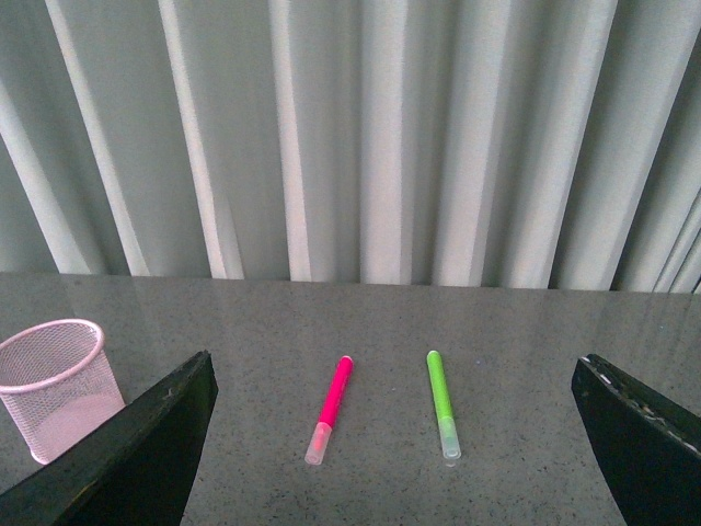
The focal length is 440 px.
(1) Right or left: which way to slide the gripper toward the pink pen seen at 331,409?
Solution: left
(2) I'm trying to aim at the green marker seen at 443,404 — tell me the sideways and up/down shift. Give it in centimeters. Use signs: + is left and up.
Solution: (-8, -26)
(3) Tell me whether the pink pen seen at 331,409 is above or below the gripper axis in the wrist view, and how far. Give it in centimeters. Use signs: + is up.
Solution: -26
